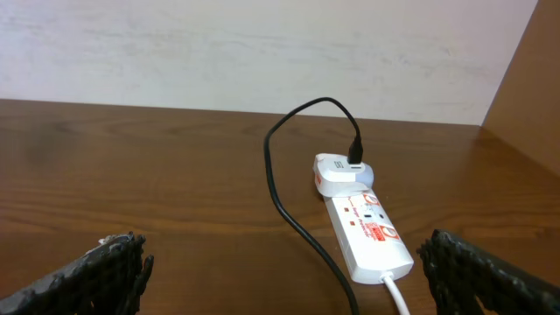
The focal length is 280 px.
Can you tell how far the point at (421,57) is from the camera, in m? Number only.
0.587
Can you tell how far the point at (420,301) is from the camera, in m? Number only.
0.265
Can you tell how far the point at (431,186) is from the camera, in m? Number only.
0.433
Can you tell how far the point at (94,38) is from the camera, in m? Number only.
0.518
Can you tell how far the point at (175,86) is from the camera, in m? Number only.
0.576
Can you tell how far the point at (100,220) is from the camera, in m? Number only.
0.315
